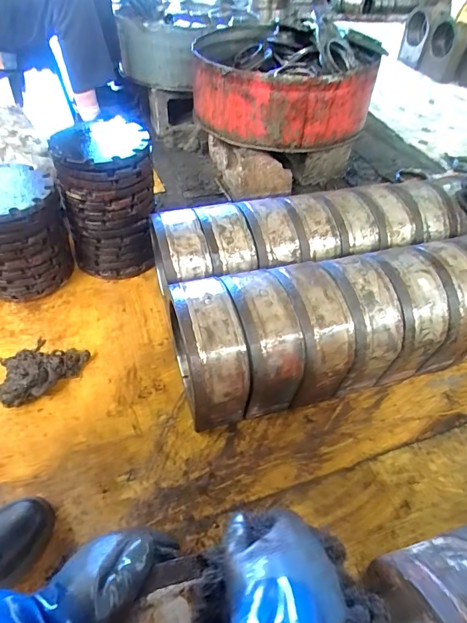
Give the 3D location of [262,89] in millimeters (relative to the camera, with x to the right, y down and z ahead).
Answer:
(73, -560, 1007)

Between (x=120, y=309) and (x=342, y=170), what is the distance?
89.2cm

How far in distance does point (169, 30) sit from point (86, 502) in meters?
1.38

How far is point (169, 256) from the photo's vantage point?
0.77 metres

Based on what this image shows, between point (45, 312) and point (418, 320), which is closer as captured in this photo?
point (418, 320)

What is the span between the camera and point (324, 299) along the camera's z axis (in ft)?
2.19

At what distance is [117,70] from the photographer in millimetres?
1457

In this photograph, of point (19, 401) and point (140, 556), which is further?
point (19, 401)

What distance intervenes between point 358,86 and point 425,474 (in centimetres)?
94.8

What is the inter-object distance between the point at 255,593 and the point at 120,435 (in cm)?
48.0

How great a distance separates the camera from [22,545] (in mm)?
583

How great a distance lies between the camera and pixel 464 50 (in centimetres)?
188.9

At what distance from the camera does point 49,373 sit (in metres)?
0.77

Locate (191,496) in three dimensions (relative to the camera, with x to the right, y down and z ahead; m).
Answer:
(-0.069, 0.309, 0.666)

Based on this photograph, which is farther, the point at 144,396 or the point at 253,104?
the point at 253,104

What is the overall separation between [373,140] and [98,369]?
53.52 inches

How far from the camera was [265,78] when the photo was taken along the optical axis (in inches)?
38.72

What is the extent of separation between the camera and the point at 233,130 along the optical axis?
114.0 cm

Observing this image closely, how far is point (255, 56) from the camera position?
1.26 m

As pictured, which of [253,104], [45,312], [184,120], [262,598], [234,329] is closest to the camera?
[262,598]

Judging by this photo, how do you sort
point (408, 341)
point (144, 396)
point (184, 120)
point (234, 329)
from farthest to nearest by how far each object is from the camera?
point (184, 120) → point (144, 396) → point (408, 341) → point (234, 329)

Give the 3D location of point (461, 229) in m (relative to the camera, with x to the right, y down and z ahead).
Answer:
(0.502, -0.181, 0.879)

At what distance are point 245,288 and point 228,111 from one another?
0.64 meters
